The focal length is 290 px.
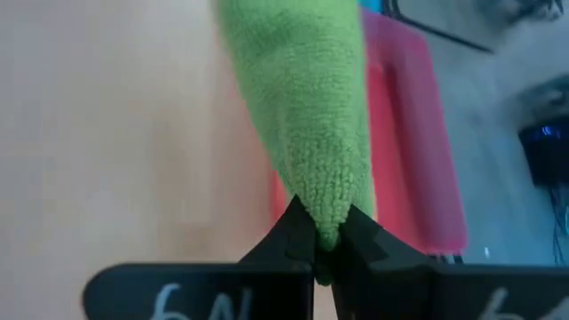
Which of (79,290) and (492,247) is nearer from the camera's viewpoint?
(79,290)

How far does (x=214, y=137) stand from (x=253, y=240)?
0.322ft

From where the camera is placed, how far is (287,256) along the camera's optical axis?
0.061 metres

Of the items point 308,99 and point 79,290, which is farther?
point 79,290

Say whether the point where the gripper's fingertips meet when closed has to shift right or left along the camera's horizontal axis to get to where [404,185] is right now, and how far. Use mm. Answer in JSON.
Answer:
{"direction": "right", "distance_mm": 132}

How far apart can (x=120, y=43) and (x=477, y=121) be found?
246.9cm

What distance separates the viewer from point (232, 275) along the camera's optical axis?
0.112ft

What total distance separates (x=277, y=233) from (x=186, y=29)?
273 millimetres

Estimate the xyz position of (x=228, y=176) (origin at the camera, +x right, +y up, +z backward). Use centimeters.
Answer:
(-5.0, -1.4, -25.6)

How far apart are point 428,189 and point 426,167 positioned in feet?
0.081

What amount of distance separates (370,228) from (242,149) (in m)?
0.207

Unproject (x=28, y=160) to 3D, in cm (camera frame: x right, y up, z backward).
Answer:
(-17.6, 0.0, -19.6)

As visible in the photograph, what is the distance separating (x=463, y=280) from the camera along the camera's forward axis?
0.034 meters

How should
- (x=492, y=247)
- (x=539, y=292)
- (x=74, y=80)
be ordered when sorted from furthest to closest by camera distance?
(x=492, y=247) → (x=74, y=80) → (x=539, y=292)

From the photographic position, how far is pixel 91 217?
0.202 m

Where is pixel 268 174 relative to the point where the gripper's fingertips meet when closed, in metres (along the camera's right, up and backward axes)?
(-0.027, 0.005, -0.165)

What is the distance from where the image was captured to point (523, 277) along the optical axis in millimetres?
34

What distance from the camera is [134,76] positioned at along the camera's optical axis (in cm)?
24.6

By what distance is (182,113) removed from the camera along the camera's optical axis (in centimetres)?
25.5

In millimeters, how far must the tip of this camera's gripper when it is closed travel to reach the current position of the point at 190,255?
152

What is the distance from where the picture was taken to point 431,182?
0.315 meters

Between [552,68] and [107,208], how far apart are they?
4229mm

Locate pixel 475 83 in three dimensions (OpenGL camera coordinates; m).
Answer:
(1.521, 0.621, -2.280)

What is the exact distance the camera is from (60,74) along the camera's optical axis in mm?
220

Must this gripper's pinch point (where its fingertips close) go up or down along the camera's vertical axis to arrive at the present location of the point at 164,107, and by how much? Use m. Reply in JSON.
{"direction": "up", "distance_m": 0.065}

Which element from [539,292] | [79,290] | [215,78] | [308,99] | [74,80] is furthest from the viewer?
[215,78]

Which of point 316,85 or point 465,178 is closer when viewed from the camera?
point 316,85
